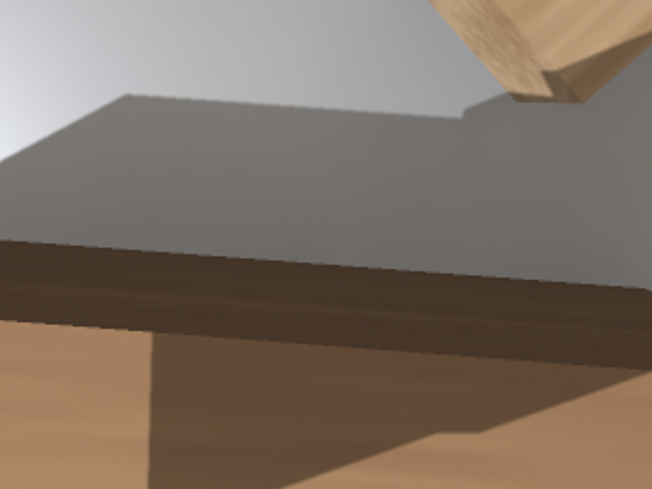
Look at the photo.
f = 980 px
Prompt: Estimate depth: the point at (428, 109). Reply in plain English.
Response: From the lens, the point at (428, 109) is about 20.2 cm away.

Prompt: Checking: how far is the point at (524, 99) from the block at (251, 475)? Reply in plain English.
Response: From the point at (524, 99) to the block at (251, 475) it is 9.7 cm.

Prompt: please estimate depth for the block at (251, 475)
Reply in plain English.
Response: The depth at the block at (251, 475) is 13.8 cm.

Prompt: How far away from the viewer does the point at (524, 99) sit? Reply in plain English.
Response: Looking through the camera, the point at (524, 99) is about 19.6 cm away.

Prompt: In this picture, how far from the camera is the point at (437, 304)? Reply in plain English.
Response: From where the picture was taken, the point at (437, 304) is about 17.3 cm away.

Prompt: Work out how far the point at (212, 361) is from the camera's viewpoint. Reply in plain English.
Response: From the lens, the point at (212, 361) is about 13.5 cm away.

